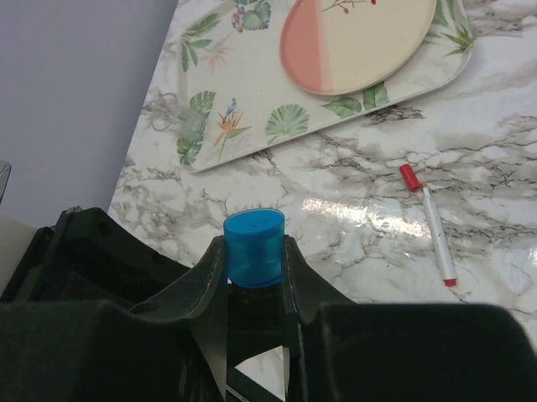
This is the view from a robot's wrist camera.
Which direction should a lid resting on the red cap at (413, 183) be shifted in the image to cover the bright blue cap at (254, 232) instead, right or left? left
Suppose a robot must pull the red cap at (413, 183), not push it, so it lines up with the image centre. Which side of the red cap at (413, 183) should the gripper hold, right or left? left
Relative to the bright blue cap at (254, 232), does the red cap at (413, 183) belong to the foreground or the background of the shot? the background
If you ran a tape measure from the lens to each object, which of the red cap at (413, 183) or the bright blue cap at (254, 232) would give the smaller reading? the bright blue cap
